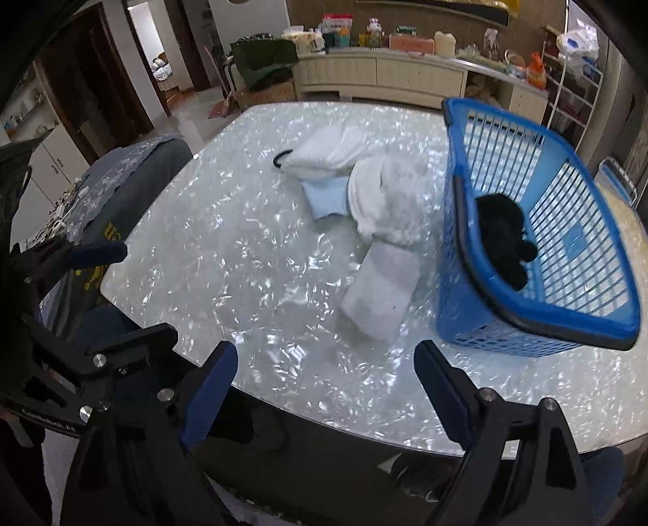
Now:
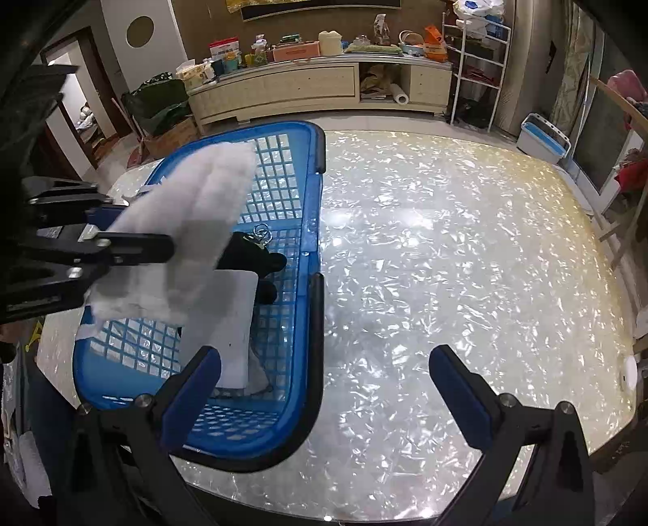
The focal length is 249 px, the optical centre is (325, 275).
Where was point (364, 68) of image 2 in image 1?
[470, 76]
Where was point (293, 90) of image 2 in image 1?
[401, 80]
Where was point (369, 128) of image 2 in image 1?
hidden
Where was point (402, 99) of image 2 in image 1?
hidden
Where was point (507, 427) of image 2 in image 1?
on the gripper
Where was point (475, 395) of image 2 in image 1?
on the gripper
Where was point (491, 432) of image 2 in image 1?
on the gripper
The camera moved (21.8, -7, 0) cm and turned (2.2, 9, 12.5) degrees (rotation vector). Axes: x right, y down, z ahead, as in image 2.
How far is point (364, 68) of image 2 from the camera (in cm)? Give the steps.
In image 1: (470, 76)
Lens distortion: too large to triangulate
Depth by eye: about 117.2 cm
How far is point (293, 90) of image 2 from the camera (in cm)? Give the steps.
In image 1: (401, 80)
Lens distortion: too large to triangulate
Depth by eye: about 120.7 cm
